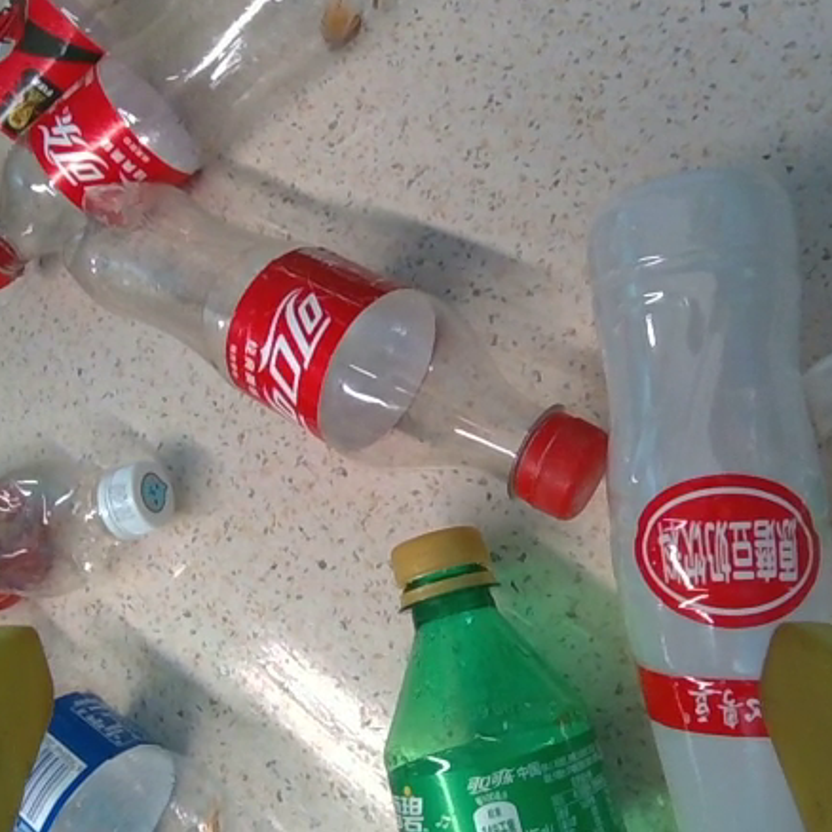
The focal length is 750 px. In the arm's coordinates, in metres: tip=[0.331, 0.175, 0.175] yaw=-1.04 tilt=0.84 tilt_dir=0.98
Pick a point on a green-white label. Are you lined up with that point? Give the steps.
Green-white label: pixel (544, 793)
Going straight down, the gripper lands at: (631, 622)
Gap right in the picture ≈ -0.016 m
Gap up in the picture ≈ -0.039 m
Picture right, in the arm's axes = (cos(yaw), sin(yaw)) = (cos(-1.04), sin(-1.04)) = (0.506, -0.862)
Picture up, in the arm's axes = (-sin(yaw), cos(yaw)) = (0.862, 0.506)
Move = gap right * picture right + gap up * picture up = -0.016 * (0.506, -0.862) + (-0.039) * (0.862, 0.506) = (-0.042, -0.006) m
Goal = tip + move = (0.331, 0.175) + (-0.042, -0.006) = (0.289, 0.169) m
Distance to move = sqrt((-0.042)^2 + (-0.006)^2) = 0.042 m
Lined up (within 0.02 m)? 0.042 >= 0.02, so no
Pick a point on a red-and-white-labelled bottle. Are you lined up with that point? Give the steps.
Red-and-white-labelled bottle: pixel (361, 359)
Going straight down, the gripper lands at: (631, 622)
Gap right in the picture ≈ -0.063 m
Gap up in the picture ≈ 0.080 m
Picture right, in the arm's axes = (cos(yaw), sin(yaw)) = (cos(-1.04), sin(-1.04)) = (0.506, -0.862)
Picture up, in the arm's axes = (-sin(yaw), cos(yaw)) = (0.862, 0.506)
Move = gap right * picture right + gap up * picture up = -0.063 * (0.506, -0.862) + 0.080 * (0.862, 0.506) = (0.037, 0.095) m
Goal = tip + move = (0.331, 0.175) + (0.037, 0.095) = (0.368, 0.270) m
Distance to move = sqrt(0.037^2 + 0.095^2) = 0.102 m
Lined up (within 0.02 m)? 0.102 >= 0.02, so no
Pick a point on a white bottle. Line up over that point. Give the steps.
White bottle: pixel (717, 485)
Going straight down, the gripper lands at: (631, 622)
Gap right in the picture ≈ 0.034 m
Gap up in the picture ≈ 0.034 m
Picture right, in the arm's axes = (cos(yaw), sin(yaw)) = (cos(-1.04), sin(-1.04)) = (0.506, -0.862)
Picture up, in the arm's axes = (-sin(yaw), cos(yaw)) = (0.862, 0.506)
Move = gap right * picture right + gap up * picture up = 0.034 * (0.506, -0.862) + 0.034 * (0.862, 0.506) = (0.047, -0.012) m
Goal = tip + move = (0.331, 0.175) + (0.047, -0.012) = (0.378, 0.163) m
Distance to move = sqrt(0.047^2 + (-0.012)^2) = 0.049 m
Lined up before the move (within 0.02 m)? 0.049 >= 0.02, so no
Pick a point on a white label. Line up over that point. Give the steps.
White label: pixel (54, 774)
Going straight down, the gripper lands at: (631, 622)
Gap right in the picture ≈ -0.193 m
Gap up in the picture ≈ -0.050 m
Picture right, in the arm's axes = (cos(yaw), sin(yaw)) = (cos(-1.04), sin(-1.04)) = (0.506, -0.862)
Picture up, in the arm's axes = (-sin(yaw), cos(yaw)) = (0.862, 0.506)
Move = gap right * picture right + gap up * picture up = -0.193 * (0.506, -0.862) + (-0.050) * (0.862, 0.506) = (-0.141, 0.141) m
Goal = tip + move = (0.331, 0.175) + (-0.141, 0.141) = (0.190, 0.316) m
Distance to move = sqrt((-0.141)^2 + 0.141^2) = 0.199 m
Lined up before the move (within 0.02 m)? 0.199 >= 0.02, so no
